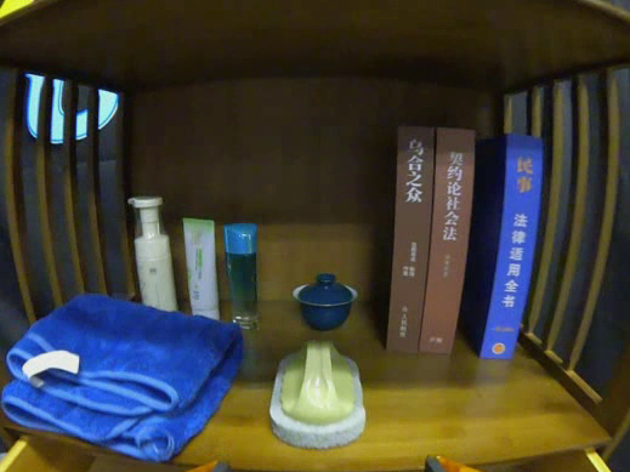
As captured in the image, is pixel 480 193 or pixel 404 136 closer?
pixel 404 136

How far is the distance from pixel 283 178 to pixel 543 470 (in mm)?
500

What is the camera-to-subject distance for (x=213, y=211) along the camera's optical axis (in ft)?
1.770

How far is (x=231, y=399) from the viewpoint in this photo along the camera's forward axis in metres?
0.311

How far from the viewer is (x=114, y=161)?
0.507 metres

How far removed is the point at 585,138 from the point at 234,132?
42.1 cm

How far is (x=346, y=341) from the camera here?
427 millimetres

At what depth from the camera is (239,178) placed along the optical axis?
1.742ft

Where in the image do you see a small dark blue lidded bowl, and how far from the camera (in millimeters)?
(324, 302), 437 millimeters

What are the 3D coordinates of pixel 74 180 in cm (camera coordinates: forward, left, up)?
(39.3, 27.2, 8.6)

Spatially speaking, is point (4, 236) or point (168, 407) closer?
point (168, 407)

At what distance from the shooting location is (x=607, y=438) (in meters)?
0.215

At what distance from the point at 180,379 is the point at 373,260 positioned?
1.151 ft

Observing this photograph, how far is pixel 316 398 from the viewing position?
0.846ft

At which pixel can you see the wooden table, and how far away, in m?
[442, 413], 0.285 m

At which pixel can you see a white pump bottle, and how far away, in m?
(152, 255), 0.441 m

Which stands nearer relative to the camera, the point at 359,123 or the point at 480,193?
the point at 480,193

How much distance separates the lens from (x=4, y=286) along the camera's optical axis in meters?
0.890

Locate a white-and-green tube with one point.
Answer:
[200, 267]

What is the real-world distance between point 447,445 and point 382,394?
0.283ft

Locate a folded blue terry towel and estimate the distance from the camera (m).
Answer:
[120, 370], 0.257 m

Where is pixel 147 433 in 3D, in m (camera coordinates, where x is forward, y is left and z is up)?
(0.221, 0.117, -0.148)
